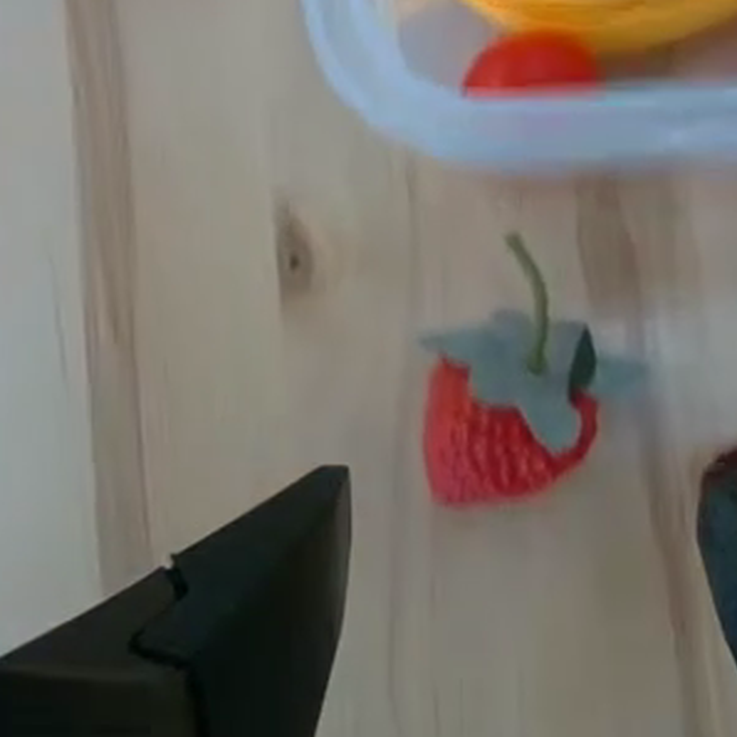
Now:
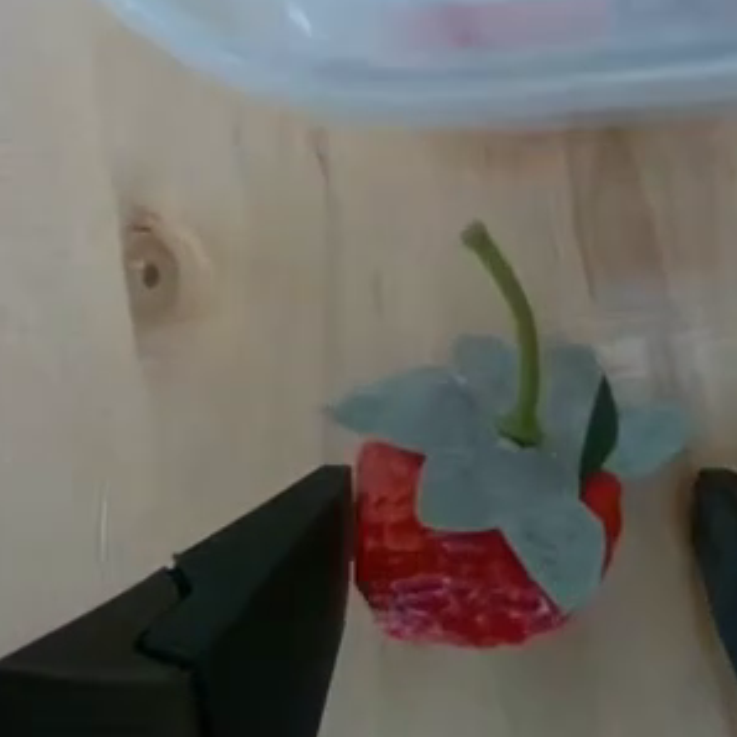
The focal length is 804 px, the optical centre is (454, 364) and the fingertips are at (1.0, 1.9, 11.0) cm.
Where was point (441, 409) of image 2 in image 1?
[483, 350]
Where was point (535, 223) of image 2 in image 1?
[552, 242]
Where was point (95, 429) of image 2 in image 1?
[250, 364]
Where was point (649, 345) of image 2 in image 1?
[627, 326]
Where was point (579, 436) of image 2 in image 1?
[575, 372]
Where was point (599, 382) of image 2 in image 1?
[582, 331]
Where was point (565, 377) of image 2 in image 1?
[562, 330]
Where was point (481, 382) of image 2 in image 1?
[510, 336]
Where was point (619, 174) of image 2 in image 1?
[611, 215]
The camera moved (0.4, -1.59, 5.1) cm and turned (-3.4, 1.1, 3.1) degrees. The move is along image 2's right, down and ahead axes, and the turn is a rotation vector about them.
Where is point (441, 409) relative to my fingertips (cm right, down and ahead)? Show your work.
Match in image 1: (483, 350)
Lens distortion: small
Without the rotation = (483, 350) rotated by (3.4, -1.1, -3.1) degrees = (466, 301)
Shift in y = 301 - 409 = -108 px
Pixels from centre = 301 - 364 = -63 px
Depth = (focal length * move down - pixels from centre * move ahead) / shift = (804 * (-1.59) - (-63) * 5.1) / (-108) = (-1278.36 - (-321.3)) / (-108) = -957.06 / (-108) = 8.9 cm
Right of the camera = (x - centre x) * depth / focal length = (441 - 454) * 8.9 / 804 = -0.1 cm
Down from the camera = (y - centre y) * depth / focal length = (409 - 364) * 8.9 / 804 = 0.5 cm
Offset = (right, down, depth) - fingertips = (-0.1, 0.5, 8.9) - (1.0, 1.9, 11.0) = (-1.1, -1.4, -2.1) cm
Between the fingers? no
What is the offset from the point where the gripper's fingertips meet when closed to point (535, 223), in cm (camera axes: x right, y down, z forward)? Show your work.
Match in image 1: (552, 242)
Lens distortion: small
Without the rotation = (552, 242) rotated by (3.4, -1.1, -3.1) degrees = (529, 188)
Shift in y = 188 - 223 = -35 px
Pixels from centre = 188 - 364 = -176 px
Depth = (focal length * move down - pixels from centre * move ahead) / shift = (804 * (-1.59) - (-176) * 5.1) / (-35) = (-1278.36 - (-897.6)) / (-35) = -380.76 / (-35) = 10.9 cm
Right of the camera = (x - centre x) * depth / focal length = (535 - 454) * 10.9 / 804 = 1.1 cm
Down from the camera = (y - centre y) * depth / focal length = (223 - 364) * 10.9 / 804 = -1.9 cm
Offset = (right, down, depth) - fingertips = (1.1, -1.9, 10.9) - (1.0, 1.9, 11.0) = (0.1, -3.8, -0.1) cm
Between the fingers? no
